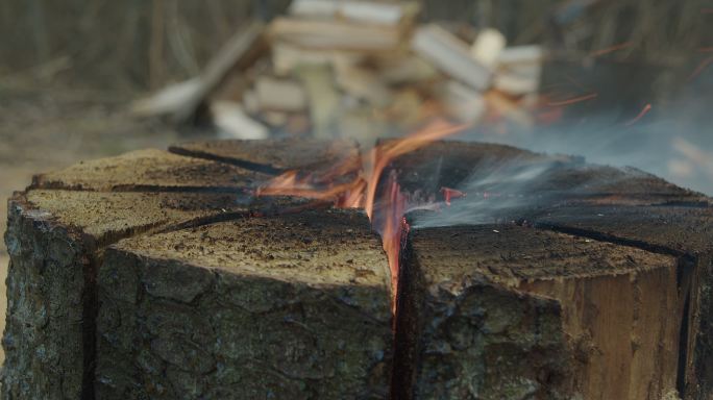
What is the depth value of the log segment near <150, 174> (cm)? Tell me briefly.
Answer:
Roughly 59.0 cm.
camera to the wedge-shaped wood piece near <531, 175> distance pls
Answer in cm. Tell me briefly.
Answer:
About 61.1 cm from the camera.
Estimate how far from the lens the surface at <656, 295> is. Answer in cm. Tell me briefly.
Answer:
Approximately 49.2 cm.
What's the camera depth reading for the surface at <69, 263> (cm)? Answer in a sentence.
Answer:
I'd estimate 50.1 cm.
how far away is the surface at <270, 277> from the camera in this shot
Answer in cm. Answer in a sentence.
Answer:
I'd say 45.9 cm.
